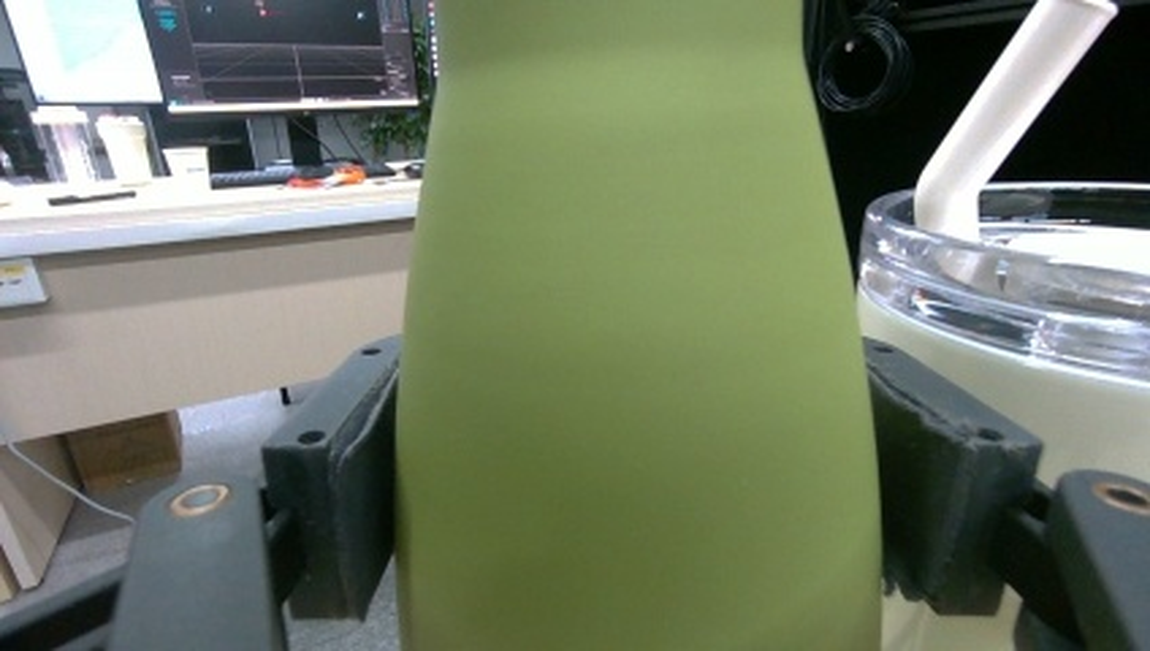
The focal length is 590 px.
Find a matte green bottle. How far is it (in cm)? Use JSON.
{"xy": [641, 473], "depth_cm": 6.2}
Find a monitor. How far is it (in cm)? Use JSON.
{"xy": [253, 55], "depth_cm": 141.6}
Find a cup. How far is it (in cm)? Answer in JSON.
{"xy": [120, 131], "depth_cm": 137.1}
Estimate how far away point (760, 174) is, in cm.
6.3
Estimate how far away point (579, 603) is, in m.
0.064
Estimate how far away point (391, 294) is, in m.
1.376
